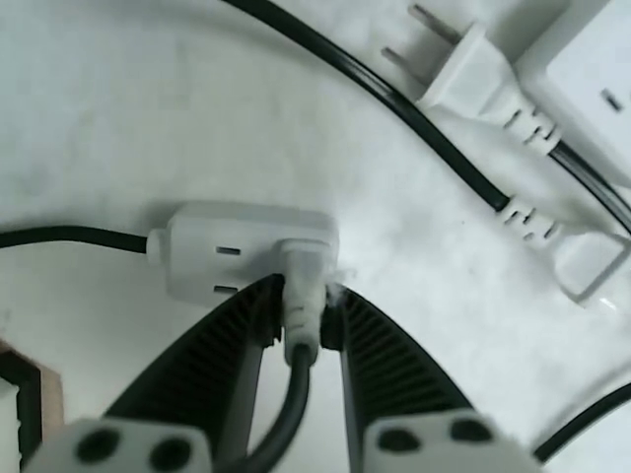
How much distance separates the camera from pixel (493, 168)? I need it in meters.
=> 0.12
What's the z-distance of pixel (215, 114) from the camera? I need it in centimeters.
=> 12
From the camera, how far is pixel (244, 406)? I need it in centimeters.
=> 10
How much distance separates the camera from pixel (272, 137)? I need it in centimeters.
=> 12
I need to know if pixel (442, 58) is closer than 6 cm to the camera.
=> no
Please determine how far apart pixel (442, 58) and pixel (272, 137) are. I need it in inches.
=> 2
